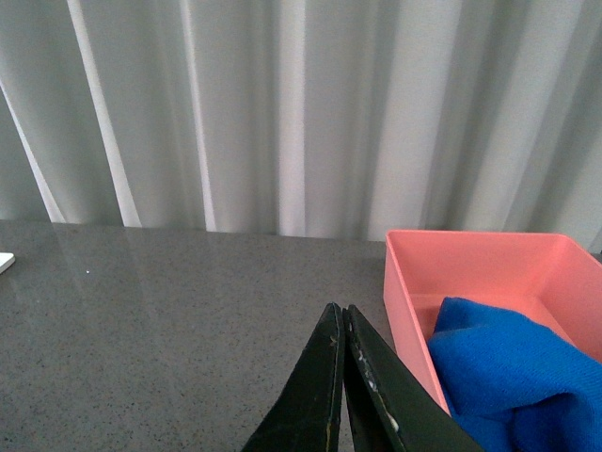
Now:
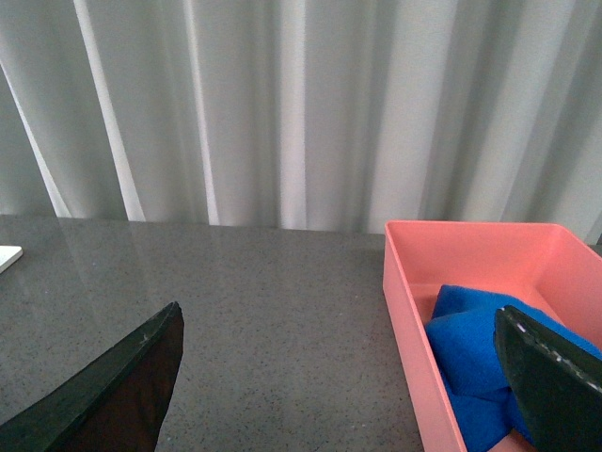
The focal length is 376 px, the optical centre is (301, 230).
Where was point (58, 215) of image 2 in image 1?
[52, 220]
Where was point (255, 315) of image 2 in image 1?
[252, 327]
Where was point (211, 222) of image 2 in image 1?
[208, 228]
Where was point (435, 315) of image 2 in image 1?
[437, 330]
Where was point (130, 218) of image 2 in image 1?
[125, 224]
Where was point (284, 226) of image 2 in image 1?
[283, 233]
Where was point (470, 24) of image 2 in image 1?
[474, 29]
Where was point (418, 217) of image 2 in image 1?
[419, 225]
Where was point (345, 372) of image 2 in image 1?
hidden
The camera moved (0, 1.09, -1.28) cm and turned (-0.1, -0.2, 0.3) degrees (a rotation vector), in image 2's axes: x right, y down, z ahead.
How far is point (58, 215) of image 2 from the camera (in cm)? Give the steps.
Same point in image 1: (52, 220)
Lens distortion: small
With the camera's turn undone = (52, 220) rotated by (0.1, 0.2, -0.3) degrees = (54, 221)
Disparity in y = 221 - 215 = 6 px, too small to triangulate
Estimated depth ≈ 73.7 cm
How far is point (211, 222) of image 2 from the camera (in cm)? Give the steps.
Same point in image 1: (208, 228)
Lens distortion: small
With the camera's turn undone = (208, 228) rotated by (0.1, 0.2, -0.3) degrees = (209, 228)
Disparity in y = 228 - 222 = 6 px, too small to triangulate
Estimated depth ≈ 71.5 cm
